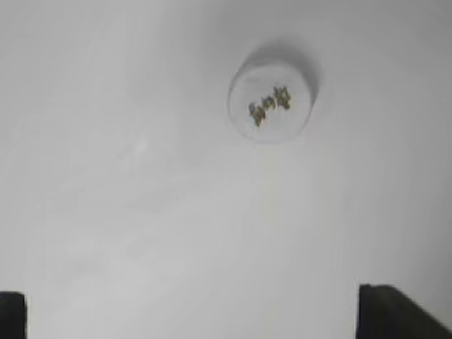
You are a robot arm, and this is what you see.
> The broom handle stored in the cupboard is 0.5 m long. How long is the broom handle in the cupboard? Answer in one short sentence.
The broom handle is 0.5 m long.
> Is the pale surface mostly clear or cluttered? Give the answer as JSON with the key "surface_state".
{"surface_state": "mostly clear"}
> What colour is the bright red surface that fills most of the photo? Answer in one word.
White
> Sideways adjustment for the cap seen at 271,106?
1.1 inches right
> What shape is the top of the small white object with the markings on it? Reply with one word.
Round
